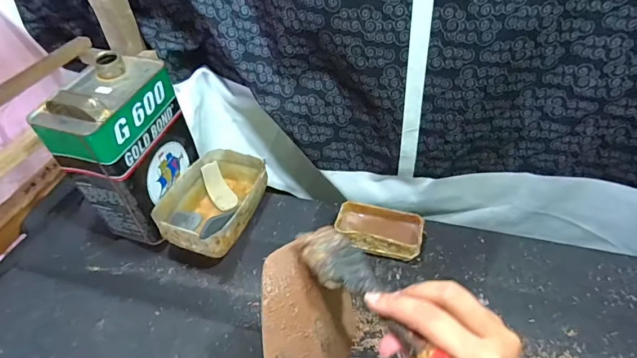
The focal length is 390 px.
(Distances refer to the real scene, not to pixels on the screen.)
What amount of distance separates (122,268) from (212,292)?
0.168m

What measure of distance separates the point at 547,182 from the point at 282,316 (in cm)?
67.0

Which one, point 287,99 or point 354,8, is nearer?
point 354,8

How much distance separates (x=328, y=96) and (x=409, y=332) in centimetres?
54.5

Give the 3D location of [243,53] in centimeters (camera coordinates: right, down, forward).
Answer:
(-13.7, -22.9, 71.7)

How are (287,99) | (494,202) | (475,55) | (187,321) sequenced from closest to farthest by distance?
(187,321) → (475,55) → (287,99) → (494,202)

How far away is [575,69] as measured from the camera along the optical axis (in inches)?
24.25

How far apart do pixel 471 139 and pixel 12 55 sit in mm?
1079

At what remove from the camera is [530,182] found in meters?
0.780

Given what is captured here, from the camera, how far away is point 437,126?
2.261ft

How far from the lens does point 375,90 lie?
66.2cm

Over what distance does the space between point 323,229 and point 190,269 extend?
1.238ft

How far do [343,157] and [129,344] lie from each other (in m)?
0.476

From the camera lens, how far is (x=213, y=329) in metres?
0.527

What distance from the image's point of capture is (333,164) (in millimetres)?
794

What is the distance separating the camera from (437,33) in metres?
0.592

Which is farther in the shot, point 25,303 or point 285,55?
point 285,55

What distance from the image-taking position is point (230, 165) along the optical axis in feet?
2.327

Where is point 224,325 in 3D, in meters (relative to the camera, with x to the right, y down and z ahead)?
(-0.127, 0.197, 0.529)

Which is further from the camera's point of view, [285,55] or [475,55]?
[285,55]

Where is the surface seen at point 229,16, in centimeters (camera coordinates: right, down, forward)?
(-15.7, -28.8, 69.8)

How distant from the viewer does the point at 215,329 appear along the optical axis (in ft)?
1.724

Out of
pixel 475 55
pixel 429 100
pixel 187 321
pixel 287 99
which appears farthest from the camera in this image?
pixel 287 99
